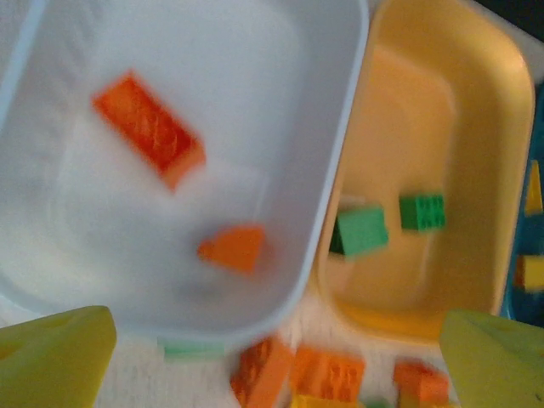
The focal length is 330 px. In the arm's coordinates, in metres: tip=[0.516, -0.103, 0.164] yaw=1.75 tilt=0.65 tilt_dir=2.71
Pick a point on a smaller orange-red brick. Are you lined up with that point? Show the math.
Smaller orange-red brick: at (234, 248)
Spot straight below the gripper: (193, 262)
Error right in the image ≈ 0.020 m
Error up in the image ≈ 0.011 m
Image right, in the arm's axes = (cos(yaw), sin(yaw)) = (cos(1.75), sin(1.75)) = (-0.178, 0.984)
Image up, in the arm's axes = (-sin(yaw), cos(yaw)) = (-0.984, -0.178)
Move = error right × image right + error up × image up = 0.020 × (-0.178, 0.984) + 0.011 × (-0.984, -0.178) = (-0.014, 0.018) m
Target = tip + move = (0.516, -0.103) + (-0.014, 0.018) = (0.502, -0.085) m
Length of the move = √((-0.014)² + 0.018²) = 0.023 m
Lined up (within 0.02 m)? 0.023 ≥ 0.02, so no
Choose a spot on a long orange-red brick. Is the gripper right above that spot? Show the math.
Long orange-red brick: at (149, 129)
Spot straight below the gripper: (193, 262)
Error right in the image ≈ -0.031 m
Error up in the image ≈ 0.081 m
Image right, in the arm's axes = (cos(yaw), sin(yaw)) = (cos(1.75), sin(1.75)) = (-0.178, 0.984)
Image up, in the arm's axes = (-sin(yaw), cos(yaw)) = (-0.984, -0.178)
Move = error right × image right + error up × image up = -0.031 × (-0.178, 0.984) + 0.081 × (-0.984, -0.178) = (-0.074, -0.045) m
Target = tip + move = (0.516, -0.103) + (-0.074, -0.045) = (0.442, -0.148) m
Length of the move = √((-0.074)² + (-0.045)²) = 0.087 m
Lined up (within 0.02 m)? 0.087 ≥ 0.02, so no
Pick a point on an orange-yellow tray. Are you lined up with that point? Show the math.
Orange-yellow tray: at (476, 127)
Spot straight below the gripper: (193, 262)
Error right in the image ≈ 0.245 m
Error up in the image ≈ 0.113 m
Image right, in the arm's axes = (cos(yaw), sin(yaw)) = (cos(1.75), sin(1.75)) = (-0.178, 0.984)
Image up, in the arm's axes = (-sin(yaw), cos(yaw)) = (-0.984, -0.178)
Move = error right × image right + error up × image up = 0.245 × (-0.178, 0.984) + 0.113 × (-0.984, -0.178) = (-0.155, 0.221) m
Target = tip + move = (0.516, -0.103) + (-0.155, 0.221) = (0.361, 0.118) m
Length of the move = √((-0.155)² + 0.221²) = 0.270 m
Lined up (within 0.02 m)? 0.270 ≥ 0.02, so no
